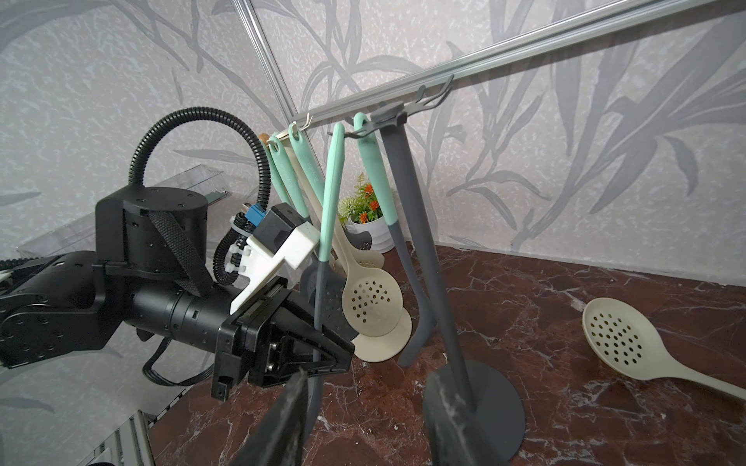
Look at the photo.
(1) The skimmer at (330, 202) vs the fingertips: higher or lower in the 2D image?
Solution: higher
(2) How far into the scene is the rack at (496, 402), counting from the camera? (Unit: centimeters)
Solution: 38.1
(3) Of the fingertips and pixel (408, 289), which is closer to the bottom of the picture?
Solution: the fingertips
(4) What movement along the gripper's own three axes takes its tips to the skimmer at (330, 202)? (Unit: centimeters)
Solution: left: 3.0, up: 1.3, forward: 14.1
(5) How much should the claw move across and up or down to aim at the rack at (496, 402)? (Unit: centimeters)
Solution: right: 19.0, down: 28.6
